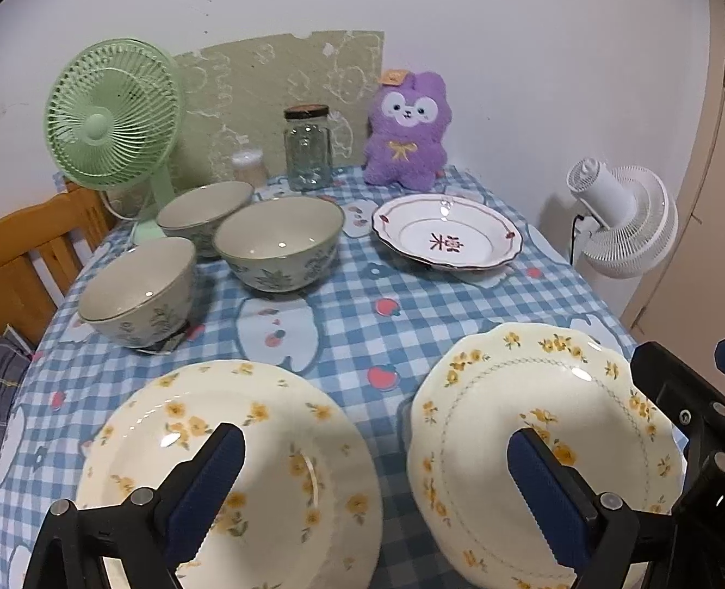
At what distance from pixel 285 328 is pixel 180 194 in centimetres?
41.5

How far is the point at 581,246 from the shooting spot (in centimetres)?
64.1

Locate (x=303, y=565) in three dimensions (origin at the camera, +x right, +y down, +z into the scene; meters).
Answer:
(-0.033, 0.141, 0.131)

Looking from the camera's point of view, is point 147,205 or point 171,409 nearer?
point 171,409

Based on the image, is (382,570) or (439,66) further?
(439,66)

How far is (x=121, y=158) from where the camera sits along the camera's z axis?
0.315m

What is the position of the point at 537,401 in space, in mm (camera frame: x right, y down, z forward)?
(135, 79, 222)

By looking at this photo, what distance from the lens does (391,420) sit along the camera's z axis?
224mm

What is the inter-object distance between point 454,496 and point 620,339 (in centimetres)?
25.9

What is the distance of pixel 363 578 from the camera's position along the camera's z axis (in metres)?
0.117

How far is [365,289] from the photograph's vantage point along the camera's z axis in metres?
0.338

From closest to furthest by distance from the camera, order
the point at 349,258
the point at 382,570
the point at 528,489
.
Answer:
the point at 528,489, the point at 382,570, the point at 349,258

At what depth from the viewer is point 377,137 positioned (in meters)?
0.515

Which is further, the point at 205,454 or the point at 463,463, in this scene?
the point at 463,463

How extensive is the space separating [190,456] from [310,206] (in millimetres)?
265

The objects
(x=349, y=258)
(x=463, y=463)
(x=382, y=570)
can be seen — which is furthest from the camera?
(x=349, y=258)

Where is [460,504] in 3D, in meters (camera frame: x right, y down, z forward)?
(0.057, 0.121, 0.161)

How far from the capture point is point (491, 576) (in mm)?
111

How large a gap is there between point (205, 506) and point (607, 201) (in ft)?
2.497

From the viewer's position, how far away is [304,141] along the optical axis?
47.6 centimetres

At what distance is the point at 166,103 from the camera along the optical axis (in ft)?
0.998

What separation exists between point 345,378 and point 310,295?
10.9 cm

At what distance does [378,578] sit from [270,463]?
0.325ft
